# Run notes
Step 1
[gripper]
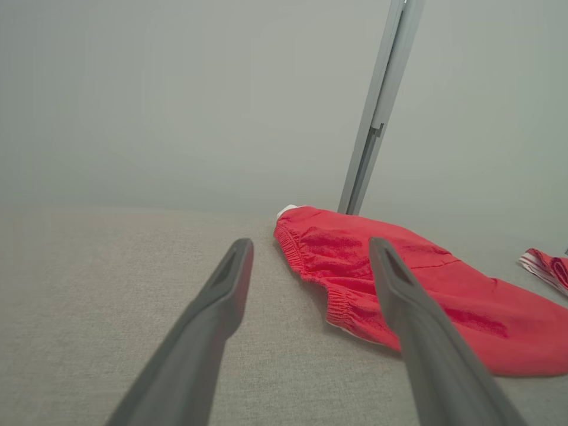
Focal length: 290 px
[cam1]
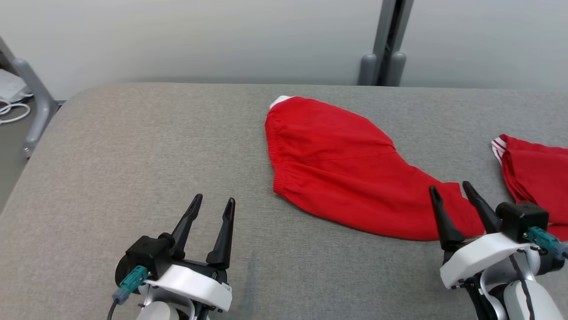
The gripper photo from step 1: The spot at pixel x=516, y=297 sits 11 inches from the camera.
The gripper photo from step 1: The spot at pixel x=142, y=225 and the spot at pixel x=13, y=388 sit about 9 inches from each other.
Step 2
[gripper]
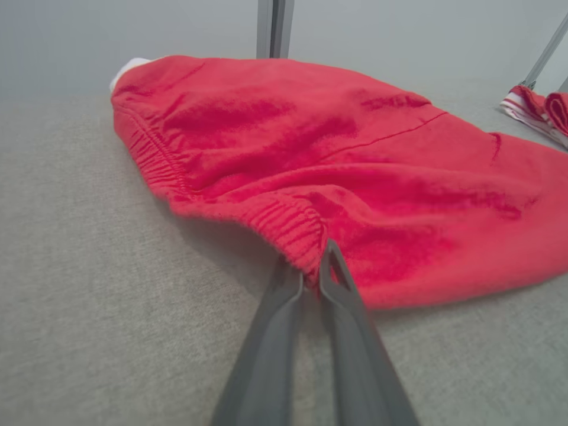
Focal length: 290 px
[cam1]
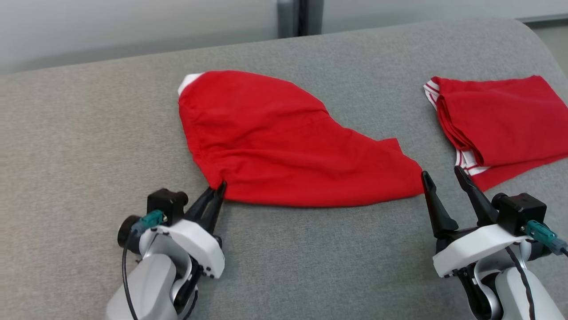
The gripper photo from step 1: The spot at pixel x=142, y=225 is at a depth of 15 inches.
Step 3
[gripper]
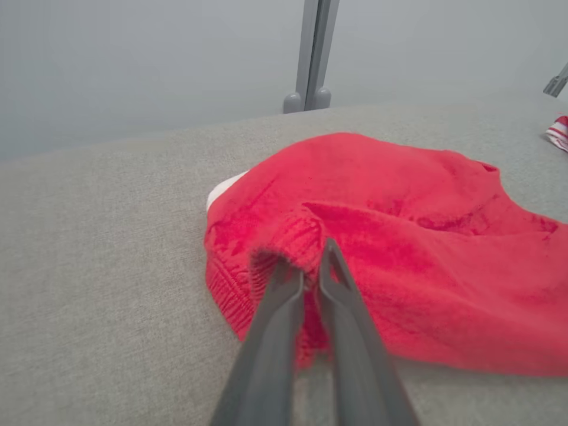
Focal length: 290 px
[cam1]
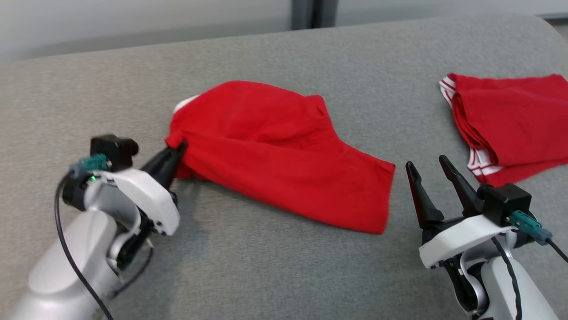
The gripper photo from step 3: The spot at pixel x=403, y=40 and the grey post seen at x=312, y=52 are 8 inches apart.
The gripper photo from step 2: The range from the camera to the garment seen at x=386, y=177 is 6 inches.
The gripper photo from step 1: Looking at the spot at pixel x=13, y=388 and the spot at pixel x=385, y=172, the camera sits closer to the spot at pixel x=13, y=388.
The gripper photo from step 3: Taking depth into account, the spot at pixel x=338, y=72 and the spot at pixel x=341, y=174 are 20 inches apart.
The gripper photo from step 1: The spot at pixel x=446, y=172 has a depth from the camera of 31 inches.
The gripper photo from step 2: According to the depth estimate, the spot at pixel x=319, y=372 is 4 inches from the camera.
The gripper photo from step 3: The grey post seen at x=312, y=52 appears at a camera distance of 23 inches.
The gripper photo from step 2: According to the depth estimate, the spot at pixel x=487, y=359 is 5 inches from the camera.
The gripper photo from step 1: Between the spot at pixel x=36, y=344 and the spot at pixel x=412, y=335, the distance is 10 inches.
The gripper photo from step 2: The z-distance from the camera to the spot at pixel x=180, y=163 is 6 inches.
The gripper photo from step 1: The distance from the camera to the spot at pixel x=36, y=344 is 8 inches.
